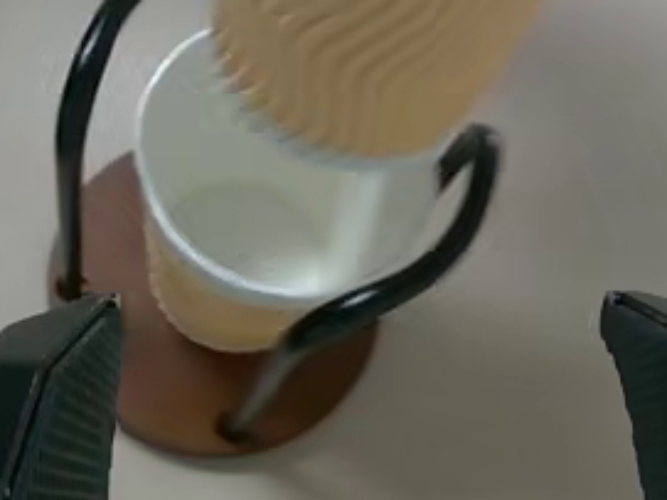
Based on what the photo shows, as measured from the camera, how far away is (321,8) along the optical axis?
0.506 feet

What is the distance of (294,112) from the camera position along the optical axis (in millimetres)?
177

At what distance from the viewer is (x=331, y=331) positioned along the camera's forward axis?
0.20m

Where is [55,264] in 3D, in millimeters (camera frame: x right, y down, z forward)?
(-85, 5, 294)

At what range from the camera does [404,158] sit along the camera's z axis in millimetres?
189

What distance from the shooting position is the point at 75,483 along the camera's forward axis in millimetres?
81

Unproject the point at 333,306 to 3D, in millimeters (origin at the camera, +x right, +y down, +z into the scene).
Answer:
(0, 11, 198)

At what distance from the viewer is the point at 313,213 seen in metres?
0.31

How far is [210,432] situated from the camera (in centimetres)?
29.0

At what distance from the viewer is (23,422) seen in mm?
72

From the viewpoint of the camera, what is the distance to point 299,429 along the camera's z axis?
29.8cm

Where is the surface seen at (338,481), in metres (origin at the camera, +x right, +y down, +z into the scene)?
(0.001, 0.070, 0.300)
